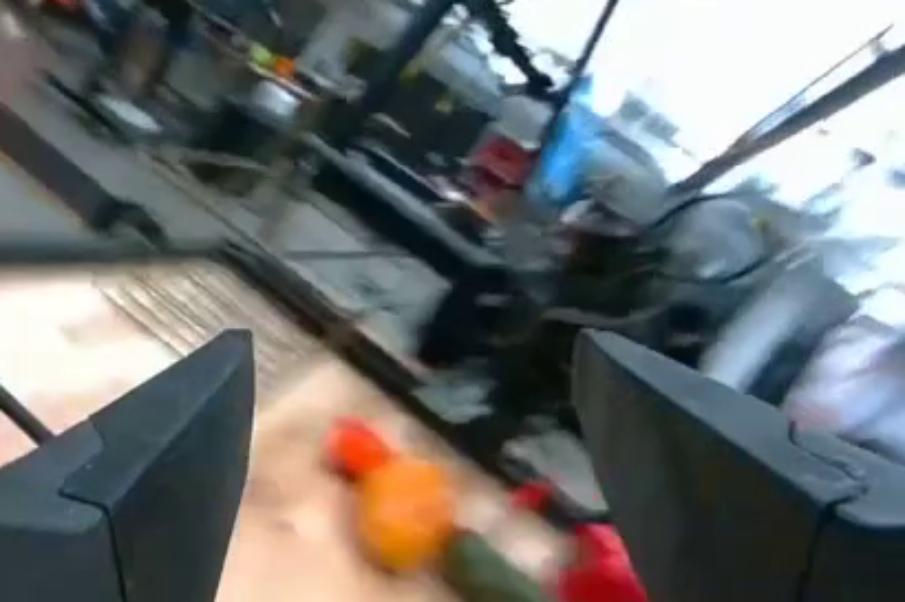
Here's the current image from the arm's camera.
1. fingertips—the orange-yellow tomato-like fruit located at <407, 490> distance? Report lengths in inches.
15.9
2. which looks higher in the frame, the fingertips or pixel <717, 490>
the fingertips
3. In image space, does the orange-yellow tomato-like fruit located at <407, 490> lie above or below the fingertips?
below
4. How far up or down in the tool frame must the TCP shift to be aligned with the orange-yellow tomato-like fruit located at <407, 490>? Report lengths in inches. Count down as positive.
10.7
